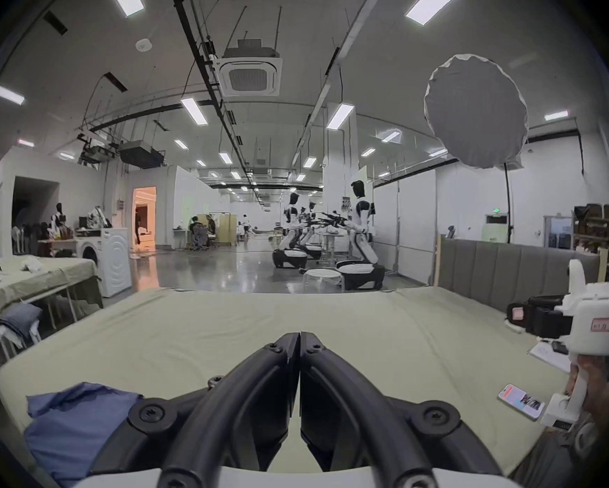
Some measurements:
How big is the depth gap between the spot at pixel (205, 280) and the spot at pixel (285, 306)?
About 2.1 metres.
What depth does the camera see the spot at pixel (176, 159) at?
Roughly 7.5 metres.
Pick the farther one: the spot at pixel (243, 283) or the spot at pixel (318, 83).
The spot at pixel (318, 83) is deeper.
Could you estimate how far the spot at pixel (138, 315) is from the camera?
Depth: 0.6 metres.
